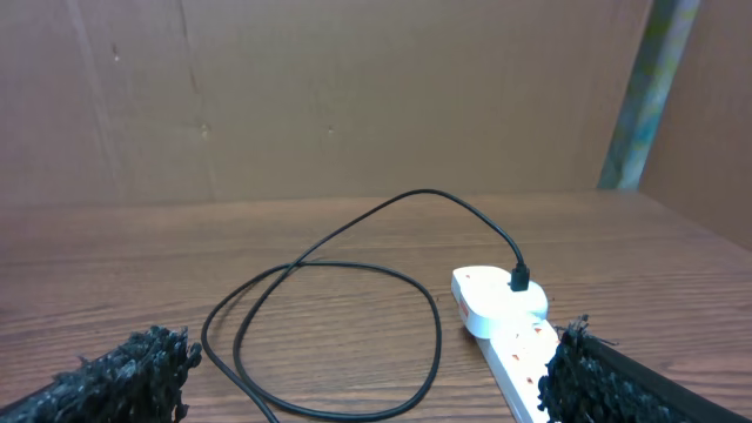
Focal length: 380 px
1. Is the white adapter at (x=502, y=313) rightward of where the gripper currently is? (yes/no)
Yes
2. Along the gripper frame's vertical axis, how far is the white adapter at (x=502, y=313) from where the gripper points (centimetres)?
13.2 cm down
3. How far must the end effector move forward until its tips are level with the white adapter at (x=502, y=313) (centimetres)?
Roughly 17.3 cm
